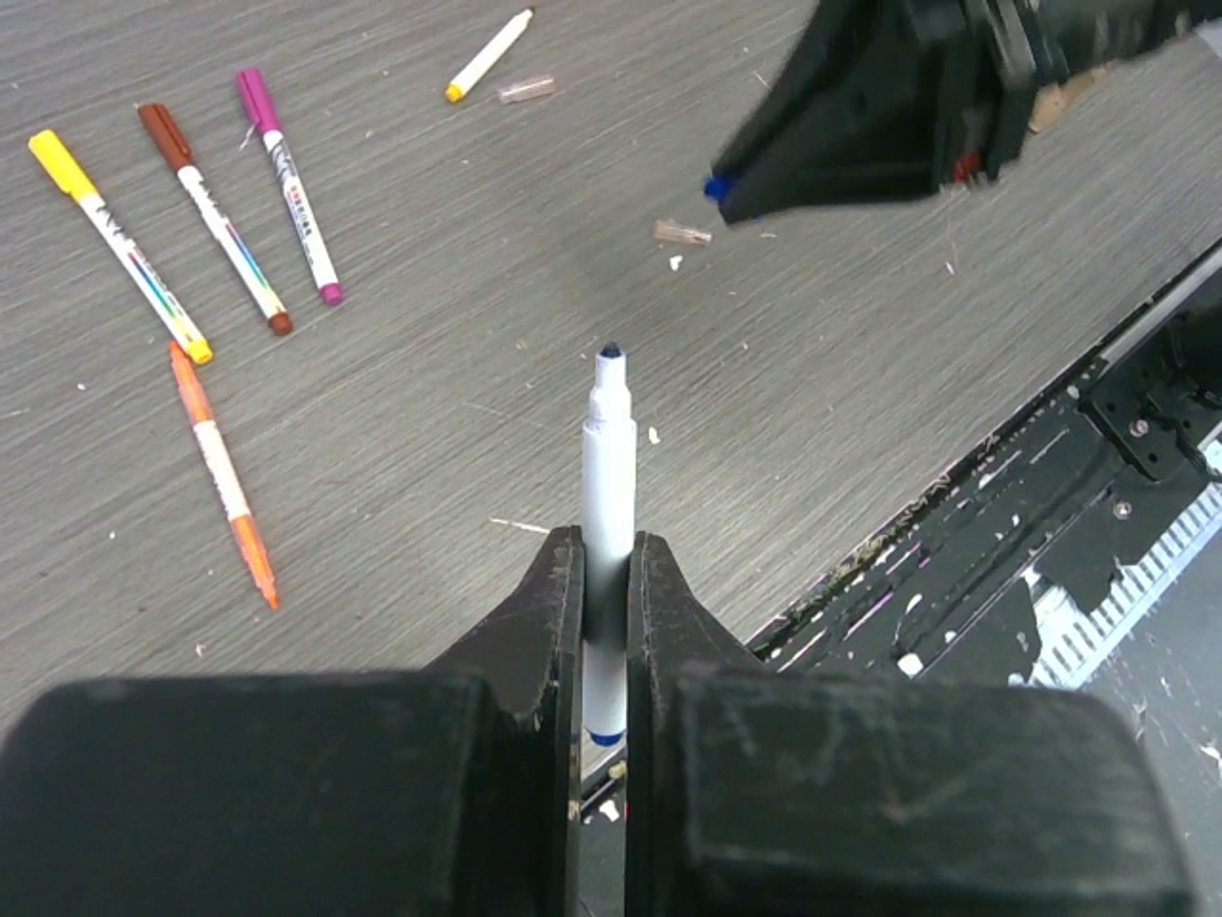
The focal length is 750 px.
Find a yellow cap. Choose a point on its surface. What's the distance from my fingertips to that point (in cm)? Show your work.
Where the fingertips would meet: at (600, 546), depth ≈ 14.9 cm
Yellow cap: at (48, 148), depth ≈ 35.8 cm
Forward = object depth − fingertip depth = 35.8 − 14.9 = 20.9 cm
Right of the fingertips ≈ -27.1 cm
Down from the fingertips ≈ -16.9 cm
Total distance = √(forward² + right² + down²) = √(20.9² + (-27.1)² + (-16.9)²) = 38.2 cm
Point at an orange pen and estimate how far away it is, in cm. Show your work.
Pixel: (193, 396)
Opposite edges: (172, 345), (275, 606)
Span in the image = √((275 − 172)² + (606 − 345)²) = 281 px
Physical span ≈ 13.5 cm
Depth = focal length × physical span ÷ span in the image = 750 × 13.5 ÷ 281 = 36.0 cm
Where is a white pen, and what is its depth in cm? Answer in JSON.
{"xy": [608, 430], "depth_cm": 11.7}
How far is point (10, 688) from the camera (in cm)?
30.8
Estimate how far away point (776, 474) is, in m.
0.41
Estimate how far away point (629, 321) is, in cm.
41.5
